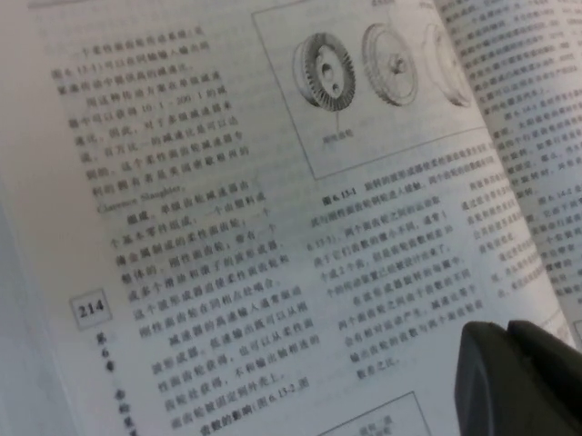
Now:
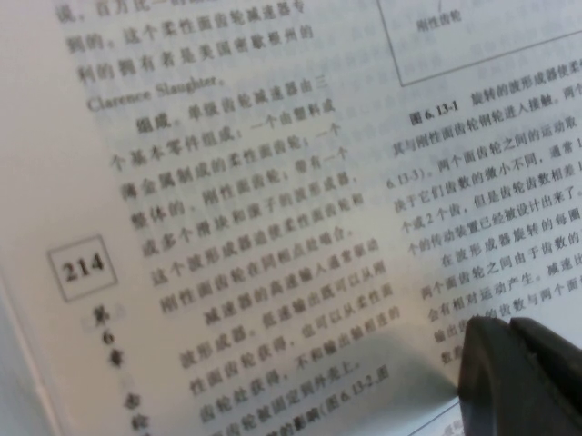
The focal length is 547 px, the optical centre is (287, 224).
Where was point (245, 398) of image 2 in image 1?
[197, 396]
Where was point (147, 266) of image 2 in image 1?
[131, 307]
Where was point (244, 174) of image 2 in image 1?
[198, 246]
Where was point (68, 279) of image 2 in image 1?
[81, 316]
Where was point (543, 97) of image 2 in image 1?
[414, 184]
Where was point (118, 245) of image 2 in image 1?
[115, 294]
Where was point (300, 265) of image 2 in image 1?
[238, 306]
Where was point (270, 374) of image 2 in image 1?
[215, 380]
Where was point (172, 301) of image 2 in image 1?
[147, 330]
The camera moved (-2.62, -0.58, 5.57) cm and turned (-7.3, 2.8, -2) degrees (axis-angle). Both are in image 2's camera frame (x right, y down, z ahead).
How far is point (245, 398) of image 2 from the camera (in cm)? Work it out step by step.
In image 1: (197, 396)
Lens distortion: small
Corrected for the turn = (197, 396) rotated by (7.3, -2.8, 2) degrees = (168, 320)
Shift in y = 320 − 398 = -78 px
Pixels from centre = 320 − 224 = 96 px
Depth = (focal length × move down − pixels from centre × move ahead) / shift = (547 × (-0.58) − 96 × 5.57) / (-78) = (-317.26 − 534.72) / (-78) = -851.98 / (-78) = 10.9 cm
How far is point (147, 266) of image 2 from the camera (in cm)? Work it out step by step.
In image 1: (131, 307)
Lens distortion: small
Corrected for the turn = (131, 307) rotated by (7.3, -2.8, 2) degrees = (102, 231)
Shift in x = 102 − 147 = -45 px
Pixels from centre = 102 − 287 = -185 px
Depth = (focal length × move right − pixels from centre × move ahead) / shift = (547 × (-2.62) − (-185) × 5.57) / (-45) = (-1433.14 − (-1030.45)) / (-45) = -402.69 / (-45) = 8.9 cm
